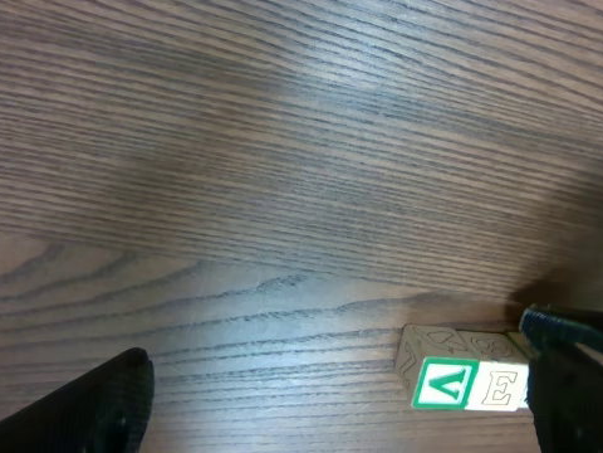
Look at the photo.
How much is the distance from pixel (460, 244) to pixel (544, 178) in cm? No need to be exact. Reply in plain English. Approximately 5cm.
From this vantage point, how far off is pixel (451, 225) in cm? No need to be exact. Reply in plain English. Close to 20cm.
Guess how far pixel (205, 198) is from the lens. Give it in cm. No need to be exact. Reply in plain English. Roughly 19cm.
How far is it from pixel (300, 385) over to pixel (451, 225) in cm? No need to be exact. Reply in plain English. About 12cm, straight-line.
